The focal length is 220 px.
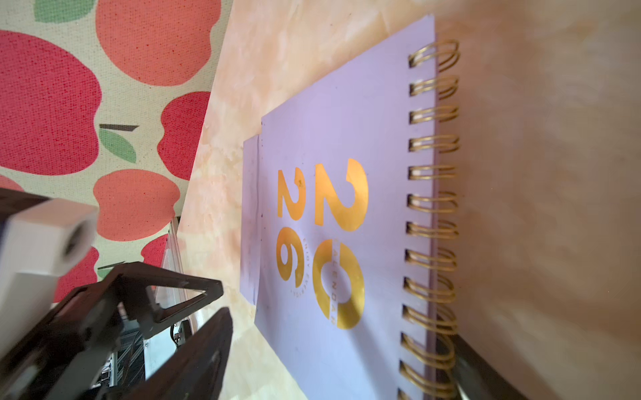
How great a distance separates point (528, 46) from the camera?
7.9 centimetres

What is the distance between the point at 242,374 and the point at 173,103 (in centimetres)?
37.4

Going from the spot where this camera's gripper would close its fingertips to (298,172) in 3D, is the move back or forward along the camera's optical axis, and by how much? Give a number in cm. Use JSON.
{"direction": "forward", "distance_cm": 3.8}

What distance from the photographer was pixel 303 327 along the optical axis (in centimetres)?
12.8

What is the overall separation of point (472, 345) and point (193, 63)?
43.7 cm

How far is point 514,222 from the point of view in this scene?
0.273ft

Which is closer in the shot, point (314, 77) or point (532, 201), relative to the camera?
point (532, 201)

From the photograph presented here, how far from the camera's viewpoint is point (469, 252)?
0.09 metres

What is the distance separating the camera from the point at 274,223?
0.529ft

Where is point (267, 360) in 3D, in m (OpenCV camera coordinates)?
(-0.048, 0.139, 0.200)

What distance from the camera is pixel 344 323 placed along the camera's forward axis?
0.10 meters

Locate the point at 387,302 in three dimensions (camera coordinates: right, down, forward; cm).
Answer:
(2.4, 3.7, 8.2)

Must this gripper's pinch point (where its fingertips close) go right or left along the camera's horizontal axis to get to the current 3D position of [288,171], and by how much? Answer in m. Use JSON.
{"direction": "left", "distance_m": 0.022}

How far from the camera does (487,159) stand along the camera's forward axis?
3.48 inches

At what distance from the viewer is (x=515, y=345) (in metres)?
0.08

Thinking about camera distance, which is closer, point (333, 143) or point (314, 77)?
point (333, 143)

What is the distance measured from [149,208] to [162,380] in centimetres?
50.2

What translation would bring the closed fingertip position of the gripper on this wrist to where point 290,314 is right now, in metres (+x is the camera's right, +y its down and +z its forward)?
(-0.020, 0.019, 0.045)

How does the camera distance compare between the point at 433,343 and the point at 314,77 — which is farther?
the point at 314,77

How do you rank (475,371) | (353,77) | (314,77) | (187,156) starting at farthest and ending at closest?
(187,156) → (314,77) → (353,77) → (475,371)

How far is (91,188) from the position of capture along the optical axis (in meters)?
0.38

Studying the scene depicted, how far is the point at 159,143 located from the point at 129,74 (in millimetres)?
107

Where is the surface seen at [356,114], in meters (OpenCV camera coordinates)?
(0.015, -0.031, 0.094)

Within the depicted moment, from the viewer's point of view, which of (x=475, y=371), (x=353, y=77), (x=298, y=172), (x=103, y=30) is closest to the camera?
(x=475, y=371)

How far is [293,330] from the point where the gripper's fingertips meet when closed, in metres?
0.05

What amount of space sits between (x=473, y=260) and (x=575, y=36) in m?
0.08

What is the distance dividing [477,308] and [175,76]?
43.6 centimetres
